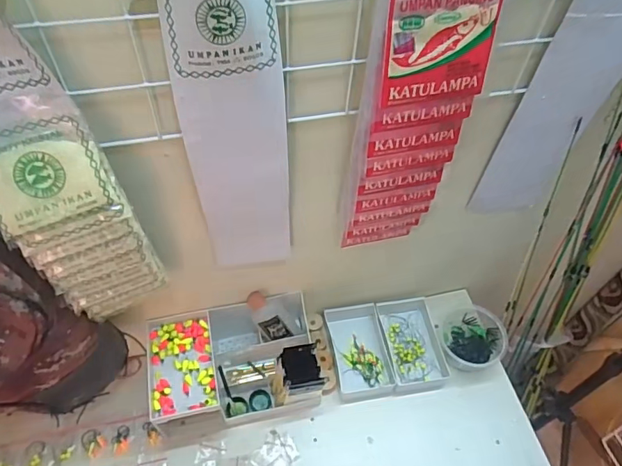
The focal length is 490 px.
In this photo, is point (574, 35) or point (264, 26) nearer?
point (264, 26)

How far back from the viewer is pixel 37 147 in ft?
1.30

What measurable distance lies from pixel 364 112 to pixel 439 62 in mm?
78

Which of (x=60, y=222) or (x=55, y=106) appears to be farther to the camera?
(x=60, y=222)

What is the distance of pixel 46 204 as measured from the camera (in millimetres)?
408

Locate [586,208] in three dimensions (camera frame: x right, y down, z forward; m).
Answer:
(0.350, -0.031, 0.624)

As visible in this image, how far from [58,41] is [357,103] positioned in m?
0.25

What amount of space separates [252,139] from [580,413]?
1090 millimetres

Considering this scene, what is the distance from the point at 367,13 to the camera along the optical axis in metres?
0.39

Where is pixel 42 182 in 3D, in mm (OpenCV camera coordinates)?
(-220, -41, 404)

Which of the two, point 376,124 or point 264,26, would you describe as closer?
point 264,26

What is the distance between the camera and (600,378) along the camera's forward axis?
870 mm

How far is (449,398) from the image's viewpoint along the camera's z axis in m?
0.74

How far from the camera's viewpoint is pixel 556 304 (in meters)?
0.74

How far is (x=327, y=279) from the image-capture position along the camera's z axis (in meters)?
0.79

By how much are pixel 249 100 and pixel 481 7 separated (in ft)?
0.67

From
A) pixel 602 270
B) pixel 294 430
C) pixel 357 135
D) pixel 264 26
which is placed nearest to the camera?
pixel 264 26

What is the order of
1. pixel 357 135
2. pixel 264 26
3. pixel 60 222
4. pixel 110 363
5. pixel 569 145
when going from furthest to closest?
pixel 110 363
pixel 569 145
pixel 357 135
pixel 60 222
pixel 264 26

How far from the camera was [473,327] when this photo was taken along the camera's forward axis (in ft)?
2.60

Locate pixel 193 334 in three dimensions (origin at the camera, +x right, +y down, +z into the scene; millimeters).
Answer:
(-169, 145, 706)

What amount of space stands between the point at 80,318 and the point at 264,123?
30.5 centimetres

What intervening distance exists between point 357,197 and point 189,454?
43.5 cm

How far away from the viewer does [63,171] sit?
409mm
